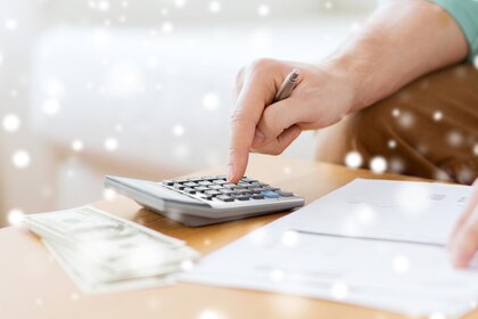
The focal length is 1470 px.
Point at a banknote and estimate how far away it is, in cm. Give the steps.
Location: (110, 250)
Opposite edges: (24, 220), (188, 266)
Apparent size = √((188 - 24)² + (266 - 220)²) = 170 px
Real size ≈ 12.4 cm
Distance = focal length × real size / apparent size = 1470 × 12.4 / 170 = 107.2 cm
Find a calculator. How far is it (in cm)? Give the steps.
Location: (206, 198)
Opposite edges: (104, 182), (302, 203)
Apparent size = √((302 - 104)² + (203 - 182)²) = 199 px
Real size ≈ 15.8 cm
Distance = focal length × real size / apparent size = 1470 × 15.8 / 199 = 116.7 cm
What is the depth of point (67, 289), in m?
1.017
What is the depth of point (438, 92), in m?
1.457
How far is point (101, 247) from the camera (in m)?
1.075
